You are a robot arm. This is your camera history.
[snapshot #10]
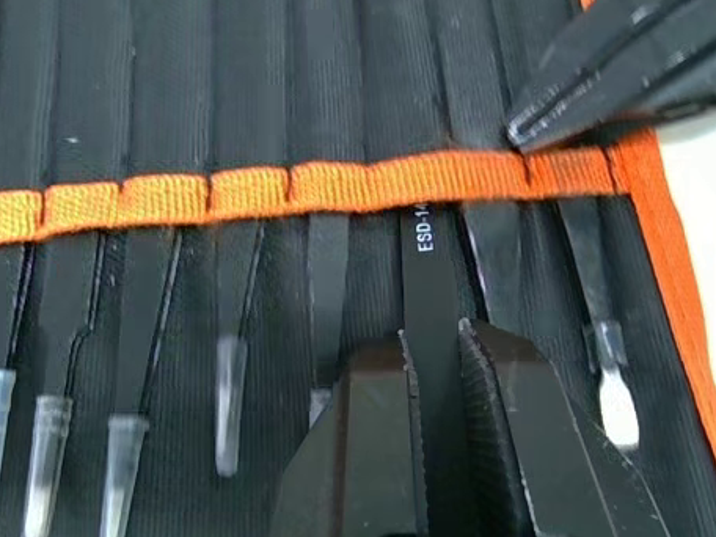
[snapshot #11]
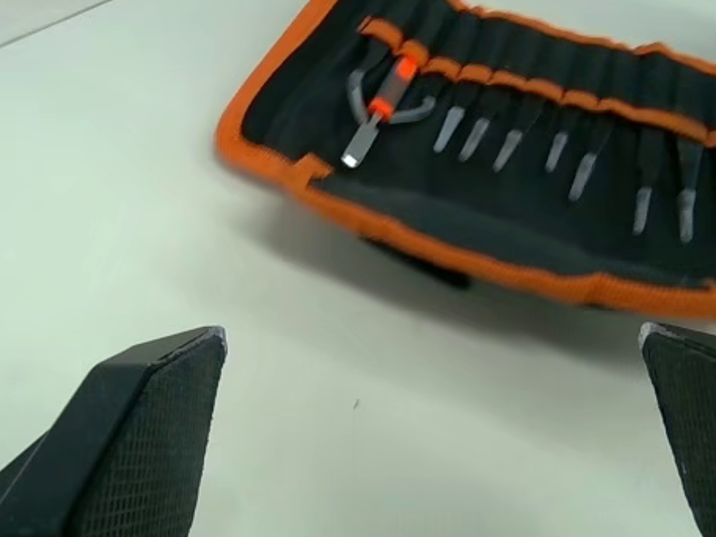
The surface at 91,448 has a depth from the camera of 6.3 centimeters.
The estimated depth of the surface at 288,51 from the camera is 25.3 centimeters.
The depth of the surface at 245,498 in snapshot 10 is 10.3 centimeters.
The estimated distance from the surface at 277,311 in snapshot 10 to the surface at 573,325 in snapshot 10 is 5.5 centimeters.
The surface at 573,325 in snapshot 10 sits 11.3 centimeters from the camera.
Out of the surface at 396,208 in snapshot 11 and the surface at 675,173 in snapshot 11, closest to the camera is the surface at 396,208 in snapshot 11.
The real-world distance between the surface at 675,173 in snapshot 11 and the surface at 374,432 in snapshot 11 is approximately 16.3 centimeters.
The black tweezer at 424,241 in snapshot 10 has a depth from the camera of 11.8 centimeters.
